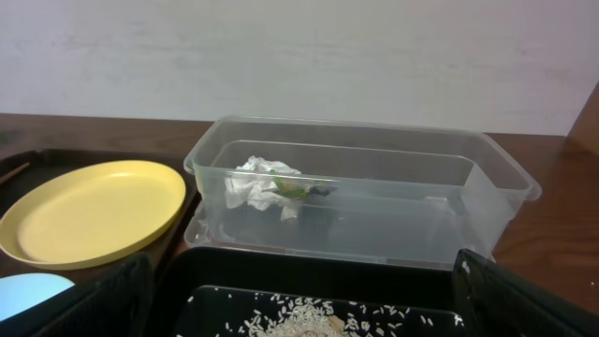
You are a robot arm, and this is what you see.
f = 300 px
1. Determine whether the round yellow plate at (98, 212) is positioned to the right of the gripper in the frame. Yes or no?
No
2. Suppose you drive the end effector forward by 10 centimetres. Would you still come up short of the round yellow plate at (98, 212)? Yes or no?
Yes
